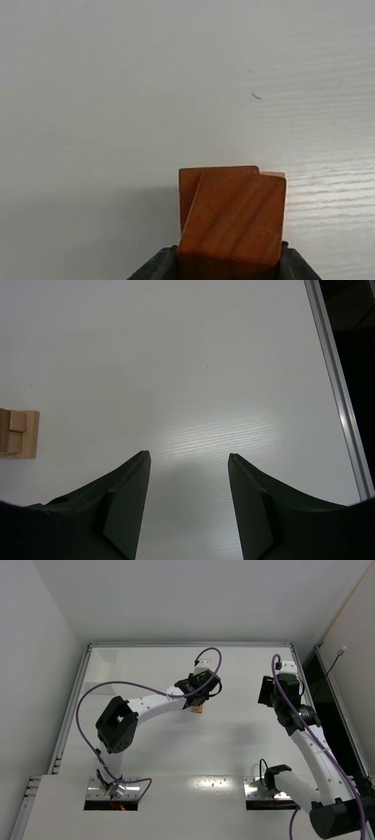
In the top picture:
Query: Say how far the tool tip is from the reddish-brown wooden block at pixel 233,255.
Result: 16 mm
